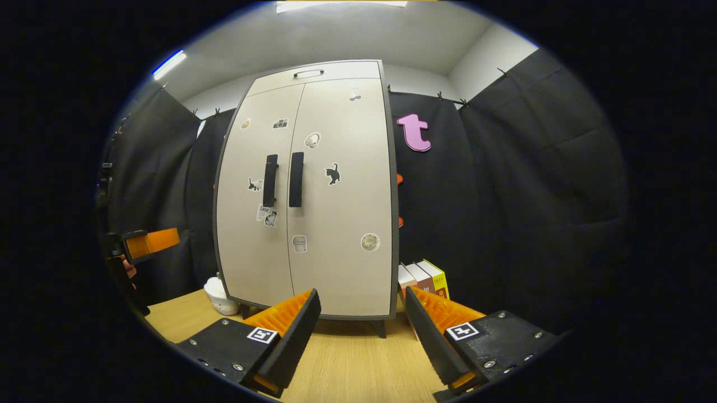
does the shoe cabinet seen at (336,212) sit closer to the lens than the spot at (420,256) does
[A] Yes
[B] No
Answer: [A] Yes
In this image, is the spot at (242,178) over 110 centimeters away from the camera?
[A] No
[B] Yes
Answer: [A] No
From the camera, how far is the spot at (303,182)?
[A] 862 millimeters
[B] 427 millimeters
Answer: [B] 427 millimeters
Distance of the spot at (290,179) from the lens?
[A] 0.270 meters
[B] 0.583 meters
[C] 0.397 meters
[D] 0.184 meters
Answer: [C] 0.397 meters
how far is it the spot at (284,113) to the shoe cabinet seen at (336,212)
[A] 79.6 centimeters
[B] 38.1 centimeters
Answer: [B] 38.1 centimeters
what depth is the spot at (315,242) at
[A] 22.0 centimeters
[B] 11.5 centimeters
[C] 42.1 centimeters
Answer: [C] 42.1 centimeters
